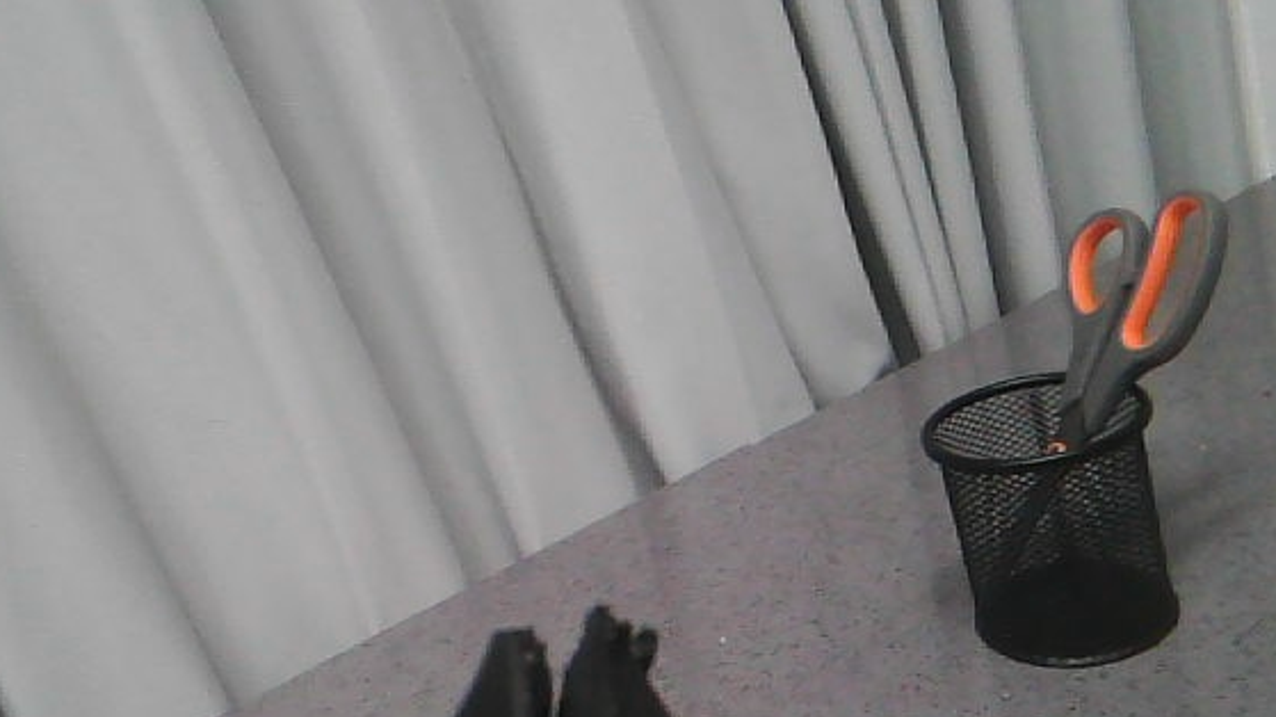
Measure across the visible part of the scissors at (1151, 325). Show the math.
Real size ≈ 4.9 cm
Edge pixels: (1074, 317), (1194, 330)
Apparent size = √((1194 − 1074)² + (330 − 317)²) = 121 px
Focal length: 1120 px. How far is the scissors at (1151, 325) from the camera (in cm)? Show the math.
Depth = focal length × real size / apparent size = 1120 × 4.9 / 121 = 45.4 cm
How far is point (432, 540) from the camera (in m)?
0.70
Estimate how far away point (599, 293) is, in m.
0.75
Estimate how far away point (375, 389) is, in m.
0.67
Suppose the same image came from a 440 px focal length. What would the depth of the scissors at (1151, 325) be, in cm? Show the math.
Depth = focal length × real size / apparent size = 440 × 4.9 / 121 = 17.8 cm
